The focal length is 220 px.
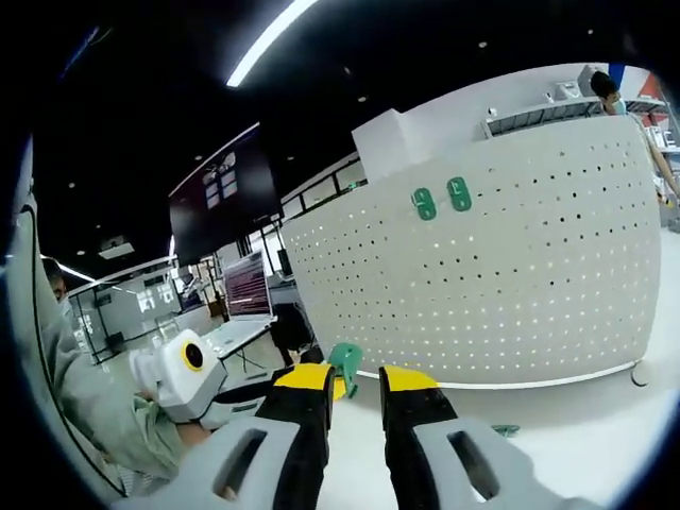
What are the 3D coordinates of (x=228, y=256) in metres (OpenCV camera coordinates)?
(-2.426, -0.087, 3.998)

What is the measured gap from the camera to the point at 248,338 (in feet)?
2.004

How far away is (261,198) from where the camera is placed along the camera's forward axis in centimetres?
62.5

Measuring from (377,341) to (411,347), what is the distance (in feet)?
0.236

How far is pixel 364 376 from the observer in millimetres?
451

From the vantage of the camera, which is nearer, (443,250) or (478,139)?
(443,250)

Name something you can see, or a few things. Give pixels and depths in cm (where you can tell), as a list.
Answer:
- sleeve [75,414]
- pegboard [510,287]: 23.9 cm
- white table [594,446]
- monitor [248,289]: 78.1 cm

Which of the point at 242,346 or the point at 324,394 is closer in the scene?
the point at 324,394

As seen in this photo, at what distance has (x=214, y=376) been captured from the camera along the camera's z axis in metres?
0.160

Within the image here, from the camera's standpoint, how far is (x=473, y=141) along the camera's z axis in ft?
6.795

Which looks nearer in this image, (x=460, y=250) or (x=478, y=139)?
(x=460, y=250)

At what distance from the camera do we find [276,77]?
1.614 metres

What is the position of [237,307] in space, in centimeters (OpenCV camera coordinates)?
(-46.6, 19.1, 82.5)

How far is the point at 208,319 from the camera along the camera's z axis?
11.743ft

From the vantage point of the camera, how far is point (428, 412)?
64 millimetres

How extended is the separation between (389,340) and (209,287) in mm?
4597

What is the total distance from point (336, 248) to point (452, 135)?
8.680 ft

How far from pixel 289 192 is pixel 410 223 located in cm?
478.0
